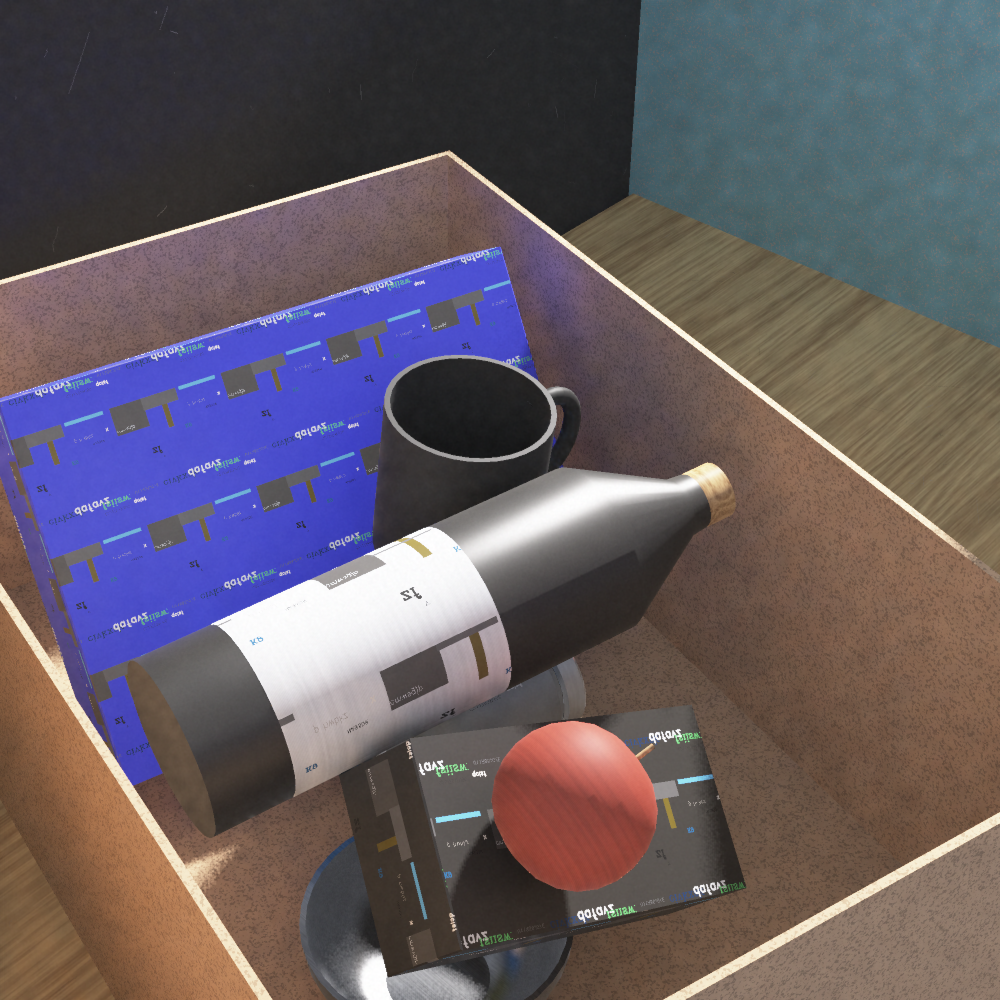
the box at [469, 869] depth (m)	0.799
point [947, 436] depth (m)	1.313
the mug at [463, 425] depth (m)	1.015
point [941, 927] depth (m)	0.760
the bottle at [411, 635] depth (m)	0.831
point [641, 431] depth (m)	1.080
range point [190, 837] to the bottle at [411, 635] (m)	0.251
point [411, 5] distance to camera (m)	1.268
